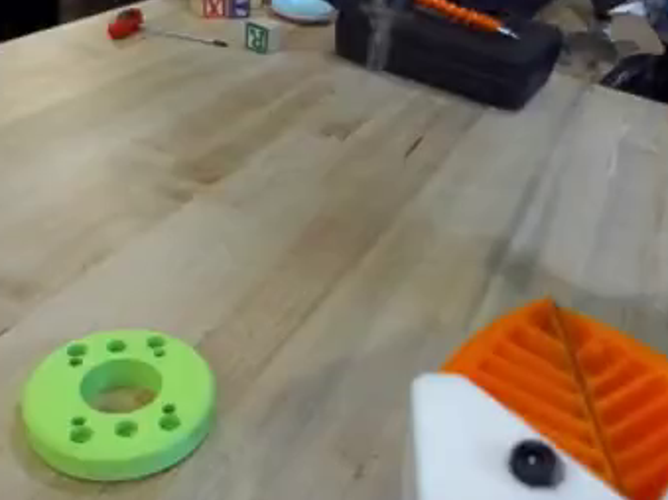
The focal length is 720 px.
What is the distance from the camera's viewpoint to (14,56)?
0.73 m

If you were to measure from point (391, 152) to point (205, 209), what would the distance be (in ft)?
0.66

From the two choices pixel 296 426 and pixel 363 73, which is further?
pixel 363 73

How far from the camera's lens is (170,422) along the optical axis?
34.4 centimetres

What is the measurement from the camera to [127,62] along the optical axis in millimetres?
754

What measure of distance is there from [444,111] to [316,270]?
34.3cm

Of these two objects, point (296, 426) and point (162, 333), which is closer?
point (296, 426)

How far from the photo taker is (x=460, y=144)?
70.1 cm

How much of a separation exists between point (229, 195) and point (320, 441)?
0.25m

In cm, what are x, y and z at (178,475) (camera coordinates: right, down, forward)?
(-7.3, 10.7, 33.8)

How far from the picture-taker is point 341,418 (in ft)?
1.25

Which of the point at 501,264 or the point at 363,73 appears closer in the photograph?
the point at 501,264

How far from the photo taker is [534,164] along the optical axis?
686mm

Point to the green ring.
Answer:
(117, 402)

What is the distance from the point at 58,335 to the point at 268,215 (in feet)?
0.62

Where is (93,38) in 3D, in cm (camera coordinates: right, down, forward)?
(-25.5, -22.5, 79.8)

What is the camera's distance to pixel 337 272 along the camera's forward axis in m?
0.50

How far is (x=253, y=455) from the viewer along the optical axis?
0.35m
